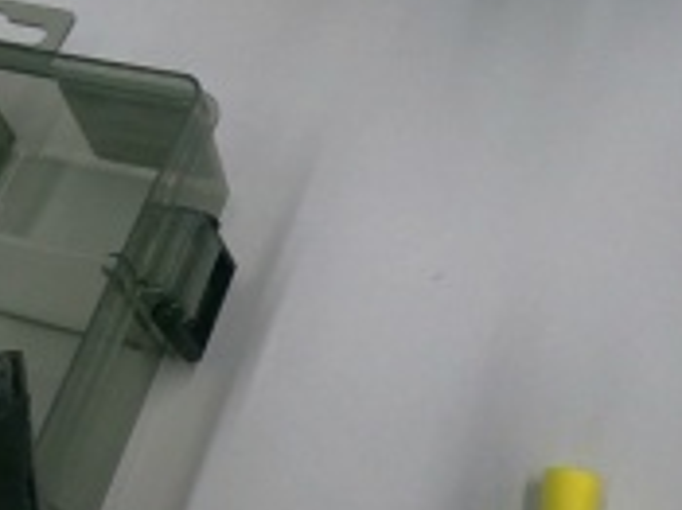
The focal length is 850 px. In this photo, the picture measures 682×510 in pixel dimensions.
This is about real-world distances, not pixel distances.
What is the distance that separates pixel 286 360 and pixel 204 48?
0.10 metres

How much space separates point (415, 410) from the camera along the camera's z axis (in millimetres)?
196

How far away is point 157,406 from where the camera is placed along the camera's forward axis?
0.20m

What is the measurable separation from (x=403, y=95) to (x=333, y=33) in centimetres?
3.2

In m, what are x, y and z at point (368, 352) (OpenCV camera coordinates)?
(0.007, 0.024, 0.204)

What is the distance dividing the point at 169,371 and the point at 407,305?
6.0 centimetres

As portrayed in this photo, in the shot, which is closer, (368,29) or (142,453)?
(142,453)

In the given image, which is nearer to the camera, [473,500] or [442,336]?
[473,500]

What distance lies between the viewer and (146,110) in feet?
0.67

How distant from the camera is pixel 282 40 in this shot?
0.26m

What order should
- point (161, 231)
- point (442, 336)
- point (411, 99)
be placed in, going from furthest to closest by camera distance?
point (411, 99) > point (442, 336) > point (161, 231)

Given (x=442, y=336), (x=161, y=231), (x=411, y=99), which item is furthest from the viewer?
(x=411, y=99)

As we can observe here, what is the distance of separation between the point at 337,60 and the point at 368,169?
0.131 feet

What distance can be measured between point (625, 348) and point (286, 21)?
0.14 m

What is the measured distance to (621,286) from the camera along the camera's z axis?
0.684ft

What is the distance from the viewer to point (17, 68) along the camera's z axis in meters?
0.21

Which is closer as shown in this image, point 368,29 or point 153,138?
point 153,138

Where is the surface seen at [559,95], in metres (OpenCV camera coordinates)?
(0.061, -0.044, 0.240)

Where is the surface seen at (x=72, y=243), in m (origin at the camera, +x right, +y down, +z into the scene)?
(-0.069, -0.003, 0.223)

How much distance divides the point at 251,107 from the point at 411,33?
0.172 feet

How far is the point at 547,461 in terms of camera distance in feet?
0.61

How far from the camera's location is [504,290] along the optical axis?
0.688 ft

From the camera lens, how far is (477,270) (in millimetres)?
213
